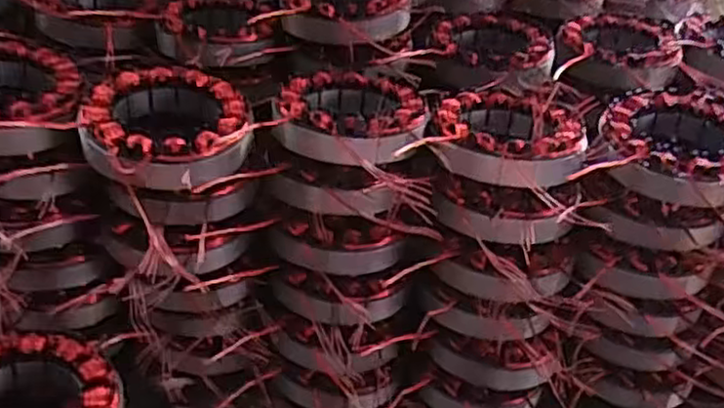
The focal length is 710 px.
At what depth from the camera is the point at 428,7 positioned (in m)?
0.58

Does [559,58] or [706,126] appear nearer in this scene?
[706,126]

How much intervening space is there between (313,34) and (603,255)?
0.23 m

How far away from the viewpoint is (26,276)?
394 mm

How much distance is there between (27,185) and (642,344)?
0.37 m

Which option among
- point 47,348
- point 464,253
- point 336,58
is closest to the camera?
point 47,348

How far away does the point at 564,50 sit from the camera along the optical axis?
514 millimetres

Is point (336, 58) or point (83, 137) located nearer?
point (83, 137)

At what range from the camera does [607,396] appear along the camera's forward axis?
1.512 ft

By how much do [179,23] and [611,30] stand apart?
32.6 centimetres

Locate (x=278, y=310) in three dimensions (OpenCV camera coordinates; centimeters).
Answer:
(-5.0, 6.4, 42.0)

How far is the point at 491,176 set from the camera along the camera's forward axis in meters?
0.37

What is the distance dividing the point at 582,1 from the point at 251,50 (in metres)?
0.32

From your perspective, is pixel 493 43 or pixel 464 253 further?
pixel 493 43

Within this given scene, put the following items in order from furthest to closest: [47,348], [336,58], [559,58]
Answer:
[559,58], [336,58], [47,348]

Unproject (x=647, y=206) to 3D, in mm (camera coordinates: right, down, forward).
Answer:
(158, 1, 390)

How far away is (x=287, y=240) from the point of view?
15.98 inches

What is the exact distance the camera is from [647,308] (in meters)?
0.42

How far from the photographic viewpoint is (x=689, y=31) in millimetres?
526

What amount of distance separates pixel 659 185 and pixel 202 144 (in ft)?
0.79

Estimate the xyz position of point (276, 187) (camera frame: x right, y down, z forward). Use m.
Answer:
(-0.048, -0.009, 0.399)

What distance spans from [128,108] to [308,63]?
0.14 meters

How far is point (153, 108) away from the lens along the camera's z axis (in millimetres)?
396
